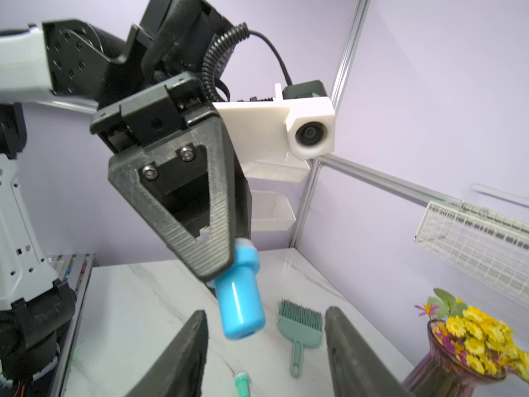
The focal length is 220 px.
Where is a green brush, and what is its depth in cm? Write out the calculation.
Position in the image: (298, 326)
Opposite edges: (298, 377), (300, 305)
Apparent span = sqrt((300 - 298)**2 + (377 - 305)**2) = 72 px
Physical span ~ 17.8 cm
Distance from the camera = focal length * physical span / apparent span = 220 * 17.8 / 72 = 54.4 cm
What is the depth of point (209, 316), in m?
0.548
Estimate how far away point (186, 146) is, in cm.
12.0
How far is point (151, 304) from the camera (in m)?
0.541
